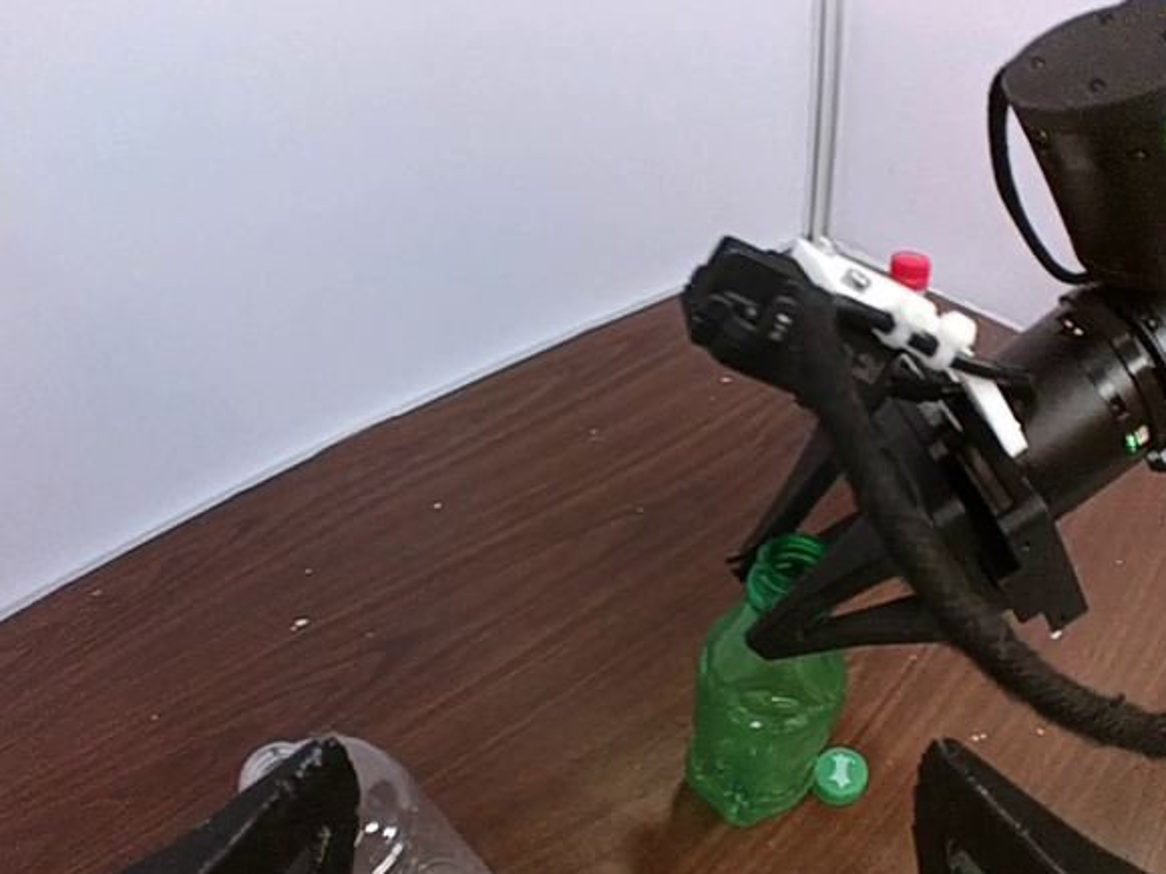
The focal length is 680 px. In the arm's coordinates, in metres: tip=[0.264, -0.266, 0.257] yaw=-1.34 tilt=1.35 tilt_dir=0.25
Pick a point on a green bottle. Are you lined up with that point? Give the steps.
Green bottle: pixel (766, 714)
Going straight down, the gripper lands: below the image
Gap right in the image ≈ 0.044 m
Gap up in the image ≈ 0.085 m
Image right, in the arm's axes = (cos(yaw), sin(yaw)) = (cos(-1.34), sin(-1.34)) = (0.229, -0.973)
Image up, in the arm's axes = (-sin(yaw), cos(yaw)) = (0.973, 0.229)
Move = gap right × image right + gap up × image up = 0.044 × (0.229, -0.973) + 0.085 × (0.973, 0.229) = (0.093, -0.023) m
Target = tip + move = (0.264, -0.266) + (0.093, -0.023) = (0.357, -0.289) m
Length of the move = √(0.093² + (-0.023)²) = 0.096 m
Lined up (within 0.02 m)? 0.096 ≥ 0.02, so no
